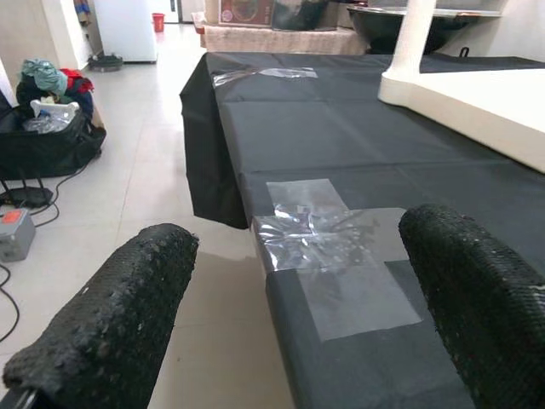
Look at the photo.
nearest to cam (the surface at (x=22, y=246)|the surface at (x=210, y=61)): the surface at (x=210, y=61)
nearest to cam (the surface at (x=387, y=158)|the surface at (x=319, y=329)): the surface at (x=319, y=329)
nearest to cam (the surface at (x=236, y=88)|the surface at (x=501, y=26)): the surface at (x=236, y=88)
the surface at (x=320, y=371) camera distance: 6.1in
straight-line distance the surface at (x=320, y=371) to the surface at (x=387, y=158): 9.5in
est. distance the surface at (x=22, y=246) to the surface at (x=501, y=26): 64.6in
